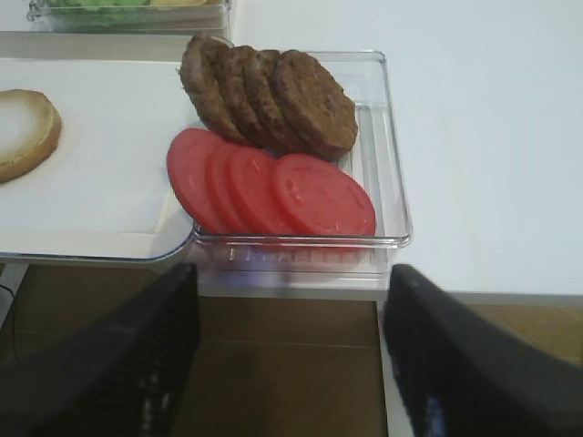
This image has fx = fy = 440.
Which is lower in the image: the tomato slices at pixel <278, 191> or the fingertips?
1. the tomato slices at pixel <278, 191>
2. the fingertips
2.
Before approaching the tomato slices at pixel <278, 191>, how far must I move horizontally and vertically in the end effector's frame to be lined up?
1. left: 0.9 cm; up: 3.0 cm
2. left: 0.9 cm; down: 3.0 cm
2.
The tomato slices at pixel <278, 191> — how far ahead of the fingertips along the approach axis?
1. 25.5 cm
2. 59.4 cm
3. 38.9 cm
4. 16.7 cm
4.
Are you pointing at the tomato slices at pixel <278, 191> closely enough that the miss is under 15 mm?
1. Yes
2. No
2.
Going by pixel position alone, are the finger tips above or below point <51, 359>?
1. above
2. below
1.
